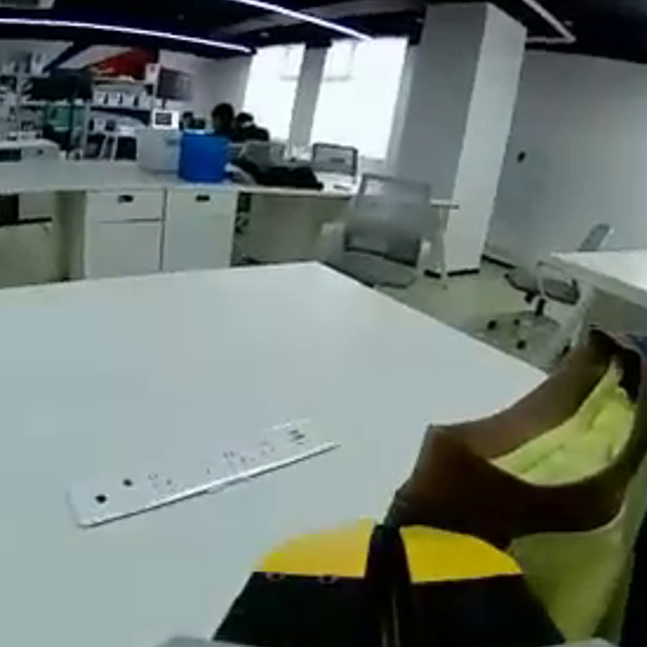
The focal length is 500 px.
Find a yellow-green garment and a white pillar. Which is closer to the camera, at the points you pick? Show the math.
Yellow-green garment: at (579, 572), depth ≈ 12.0 cm
White pillar: at (464, 81), depth ≈ 397.5 cm
Comparison: 12.0 < 397.5
Closer to the camera: yellow-green garment
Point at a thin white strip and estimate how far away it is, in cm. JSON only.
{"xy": [125, 31], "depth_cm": 507.0}
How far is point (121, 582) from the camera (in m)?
0.295
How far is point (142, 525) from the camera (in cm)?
35.7
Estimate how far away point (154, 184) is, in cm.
210.3
